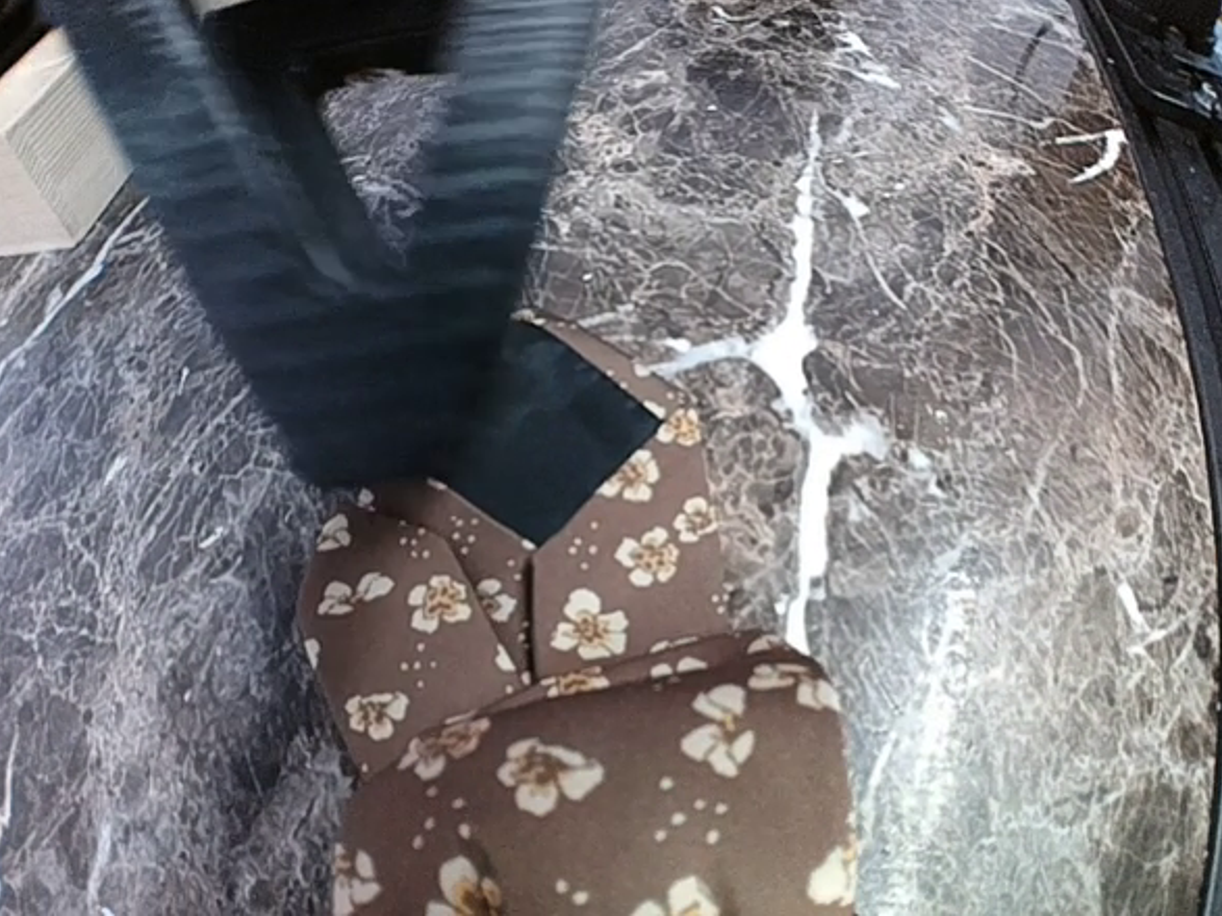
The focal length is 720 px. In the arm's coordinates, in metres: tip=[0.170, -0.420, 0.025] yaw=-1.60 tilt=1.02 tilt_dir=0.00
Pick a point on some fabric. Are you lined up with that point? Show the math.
Fabric: pixel (569, 740)
Where the gripper would land if lowered straight down: (613, 797)
Offset right in the picture: about -0.003 m
Offset up in the picture: about 0.003 m
Picture right, in the arm's axes = (cos(yaw), sin(yaw)) = (cos(-1.60), sin(-1.60)) = (-0.029, -1.000)
Picture up, in the arm's axes = (-sin(yaw), cos(yaw)) = (1.000, -0.029)
Move = offset right * picture right + offset up * picture up = -0.003 * (-0.029, -1.000) + 0.003 * (1.000, -0.029) = (0.003, 0.003) m
Target = tip + move = (0.170, -0.420) + (0.003, 0.003) = (0.173, -0.417) m
Distance to move = sqrt(0.003^2 + 0.003^2) = 0.004 m
Lined up (within 0.02 m)? 0.004 < 0.02, so yes
